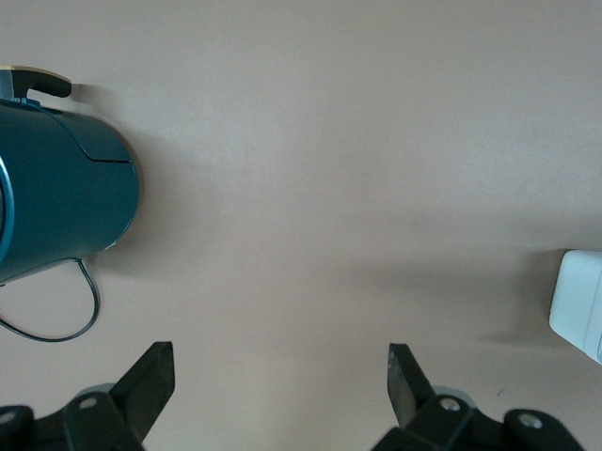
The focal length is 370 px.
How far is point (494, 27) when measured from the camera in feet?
1.78

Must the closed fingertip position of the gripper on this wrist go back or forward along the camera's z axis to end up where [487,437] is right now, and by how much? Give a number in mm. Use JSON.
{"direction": "back", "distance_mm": 65}

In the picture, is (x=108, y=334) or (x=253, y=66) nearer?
(x=253, y=66)

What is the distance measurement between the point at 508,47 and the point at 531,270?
0.35 m

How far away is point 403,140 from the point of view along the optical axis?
572mm

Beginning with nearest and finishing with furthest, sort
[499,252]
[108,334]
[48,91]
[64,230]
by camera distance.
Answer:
1. [64,230]
2. [48,91]
3. [499,252]
4. [108,334]

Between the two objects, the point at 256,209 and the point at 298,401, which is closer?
the point at 256,209

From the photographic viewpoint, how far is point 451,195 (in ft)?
1.91

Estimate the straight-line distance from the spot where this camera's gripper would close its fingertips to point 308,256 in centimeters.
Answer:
44.1

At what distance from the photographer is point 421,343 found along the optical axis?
0.62m

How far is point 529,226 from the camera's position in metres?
0.58

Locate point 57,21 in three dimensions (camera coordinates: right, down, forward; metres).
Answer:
(-0.381, -0.323, 0.560)

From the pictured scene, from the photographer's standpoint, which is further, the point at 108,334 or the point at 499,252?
the point at 108,334

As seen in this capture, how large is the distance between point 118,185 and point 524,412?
54.9 centimetres

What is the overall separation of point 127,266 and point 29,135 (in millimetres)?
285

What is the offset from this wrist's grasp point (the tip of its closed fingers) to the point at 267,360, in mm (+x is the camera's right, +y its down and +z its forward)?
(-53, 167, 472)

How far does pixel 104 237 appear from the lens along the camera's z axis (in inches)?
20.79

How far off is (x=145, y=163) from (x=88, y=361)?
370mm

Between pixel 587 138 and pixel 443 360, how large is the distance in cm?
42.3

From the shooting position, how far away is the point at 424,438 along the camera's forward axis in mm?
88

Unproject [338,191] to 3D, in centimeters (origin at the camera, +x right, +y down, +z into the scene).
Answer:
(5.5, -6.2, 58.7)

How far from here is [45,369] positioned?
652mm

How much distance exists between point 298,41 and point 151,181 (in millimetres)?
321

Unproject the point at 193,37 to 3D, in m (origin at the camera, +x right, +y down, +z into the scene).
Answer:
(-0.171, -0.297, 0.558)

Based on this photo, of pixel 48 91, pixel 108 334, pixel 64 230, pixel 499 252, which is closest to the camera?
pixel 64 230

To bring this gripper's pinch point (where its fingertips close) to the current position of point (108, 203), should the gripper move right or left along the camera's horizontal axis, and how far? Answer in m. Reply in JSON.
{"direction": "left", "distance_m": 0.260}

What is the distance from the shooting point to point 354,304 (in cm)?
61.5
